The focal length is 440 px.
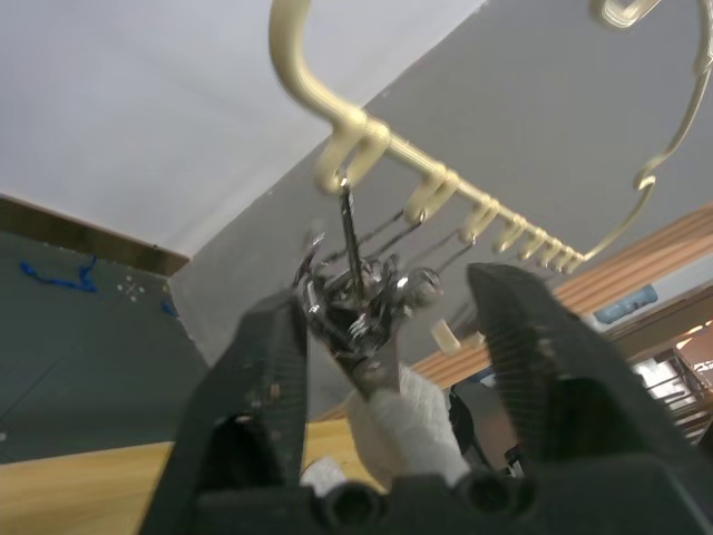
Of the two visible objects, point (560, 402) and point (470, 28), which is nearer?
point (560, 402)

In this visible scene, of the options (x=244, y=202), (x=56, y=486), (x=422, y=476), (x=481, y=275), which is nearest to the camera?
(x=422, y=476)

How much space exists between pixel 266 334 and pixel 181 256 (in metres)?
1.310

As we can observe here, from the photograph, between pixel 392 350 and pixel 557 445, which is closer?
pixel 557 445

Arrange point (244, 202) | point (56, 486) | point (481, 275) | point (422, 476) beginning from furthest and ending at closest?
1. point (244, 202)
2. point (56, 486)
3. point (481, 275)
4. point (422, 476)

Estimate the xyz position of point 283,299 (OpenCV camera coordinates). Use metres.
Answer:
(-0.017, 0.007, 0.100)

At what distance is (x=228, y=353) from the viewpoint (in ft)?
0.265

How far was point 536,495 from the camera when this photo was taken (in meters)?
0.056

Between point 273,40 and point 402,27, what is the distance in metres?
0.907

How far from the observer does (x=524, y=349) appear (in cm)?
7.9

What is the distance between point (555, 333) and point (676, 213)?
22.22 inches

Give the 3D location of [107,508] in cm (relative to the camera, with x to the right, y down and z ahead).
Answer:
(-18.3, 17.6, 31.4)

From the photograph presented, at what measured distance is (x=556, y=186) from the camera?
77.1cm

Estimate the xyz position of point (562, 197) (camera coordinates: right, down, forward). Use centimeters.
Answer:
(35.5, -12.0, 76.3)

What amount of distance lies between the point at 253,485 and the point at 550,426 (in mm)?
52

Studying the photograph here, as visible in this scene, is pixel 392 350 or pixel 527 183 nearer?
pixel 392 350

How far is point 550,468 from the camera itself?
5.8cm

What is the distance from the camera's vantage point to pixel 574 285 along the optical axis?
1.631ft

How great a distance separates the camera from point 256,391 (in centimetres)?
7.2

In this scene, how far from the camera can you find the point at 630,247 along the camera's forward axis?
18.89 inches

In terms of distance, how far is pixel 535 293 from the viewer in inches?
3.39

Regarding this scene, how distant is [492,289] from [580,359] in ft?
0.089

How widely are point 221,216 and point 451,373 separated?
86.4 cm
